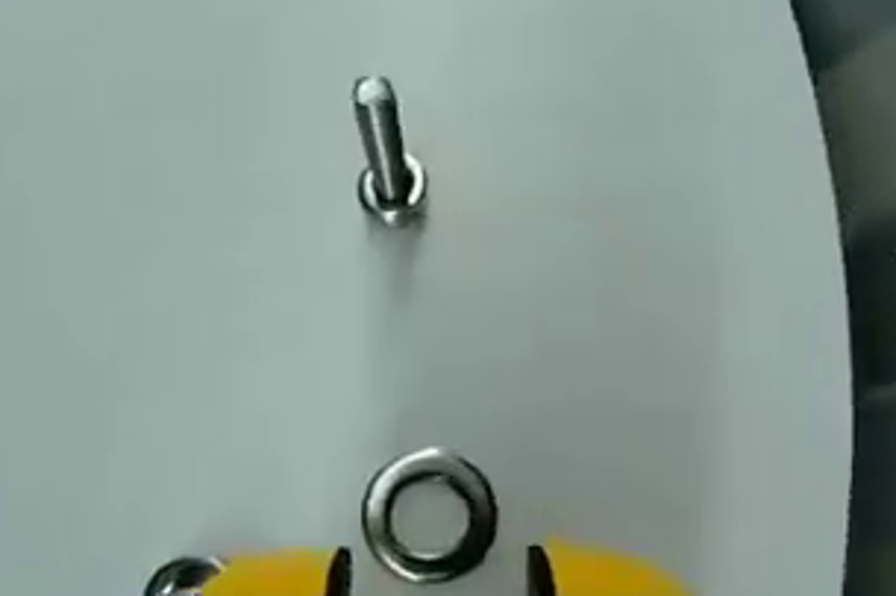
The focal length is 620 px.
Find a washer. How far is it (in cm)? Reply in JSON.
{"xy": [433, 462], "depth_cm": 16.7}
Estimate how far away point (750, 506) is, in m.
0.160
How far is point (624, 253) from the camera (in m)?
0.183
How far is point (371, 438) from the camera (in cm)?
17.0
